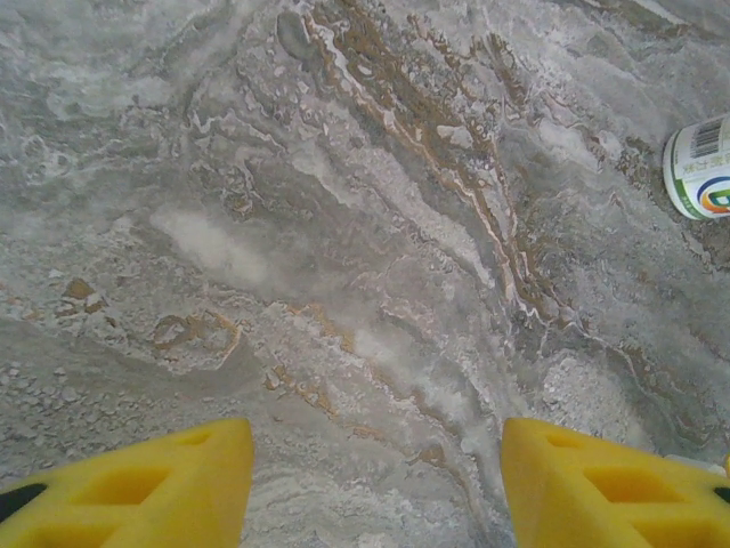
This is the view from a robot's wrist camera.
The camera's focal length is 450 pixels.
is the bottle at (698, 170) behind the spot at (337, 499) depth-wise
Reply YES or NO.
YES
What's the distance to the spot at (501, 528) from the camera position?
about 16 centimeters
Hey, which is nearer the camera, the spot at (653, 234) or the spot at (356, 170)?
the spot at (356, 170)
Not the pixel distance, the real one: how far is the bottle at (698, 170) from the spot at (356, 170)?
about 18 centimeters
depth of the spot at (574, 453)
about 7 centimeters
What is the distance between the camera and the spot at (282, 469)?
about 13 centimeters
Camera distance of the spot at (298, 207)?
about 14 centimeters
